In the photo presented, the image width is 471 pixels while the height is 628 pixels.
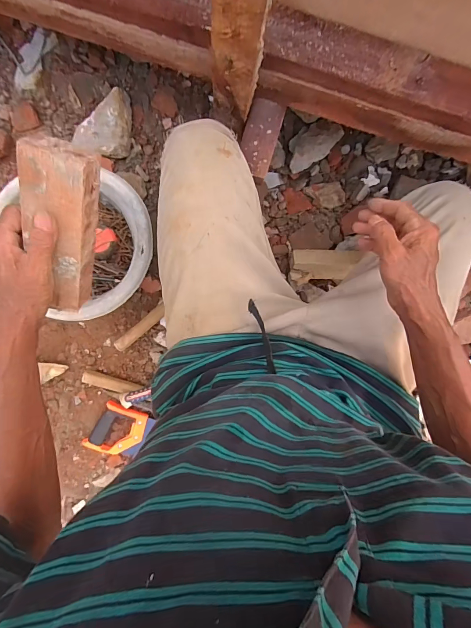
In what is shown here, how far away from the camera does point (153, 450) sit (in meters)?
0.267

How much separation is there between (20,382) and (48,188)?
18.6cm

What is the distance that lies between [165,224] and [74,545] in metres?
0.396

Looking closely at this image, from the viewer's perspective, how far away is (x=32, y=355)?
1.096 feet

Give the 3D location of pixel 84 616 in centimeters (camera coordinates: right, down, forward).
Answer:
(-6.7, 13.4, 14.7)

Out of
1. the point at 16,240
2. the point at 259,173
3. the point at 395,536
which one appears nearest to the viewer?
the point at 395,536

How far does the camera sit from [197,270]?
0.457 meters

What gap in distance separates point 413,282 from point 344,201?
17.02 inches

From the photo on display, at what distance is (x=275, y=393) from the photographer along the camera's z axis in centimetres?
33.3

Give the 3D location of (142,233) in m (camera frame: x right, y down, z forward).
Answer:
(-0.164, -0.142, 0.591)

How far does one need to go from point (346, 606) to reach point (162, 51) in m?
0.613

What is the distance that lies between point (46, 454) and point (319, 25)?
0.588 meters

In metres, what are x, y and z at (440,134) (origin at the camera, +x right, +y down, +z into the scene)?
(0.288, -0.252, 0.476)

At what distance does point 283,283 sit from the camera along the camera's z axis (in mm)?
507

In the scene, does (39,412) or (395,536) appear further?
(39,412)

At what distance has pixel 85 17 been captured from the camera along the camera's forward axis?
17.98 inches

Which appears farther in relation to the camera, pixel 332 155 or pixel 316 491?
pixel 332 155

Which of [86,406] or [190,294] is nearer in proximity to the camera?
[190,294]

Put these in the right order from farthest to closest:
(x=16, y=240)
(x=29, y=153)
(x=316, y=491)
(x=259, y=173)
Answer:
(x=259, y=173) > (x=16, y=240) > (x=29, y=153) > (x=316, y=491)

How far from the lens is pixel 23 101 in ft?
2.214

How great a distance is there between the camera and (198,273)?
0.457m

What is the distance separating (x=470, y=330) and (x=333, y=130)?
0.527 m

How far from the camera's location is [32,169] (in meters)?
0.281
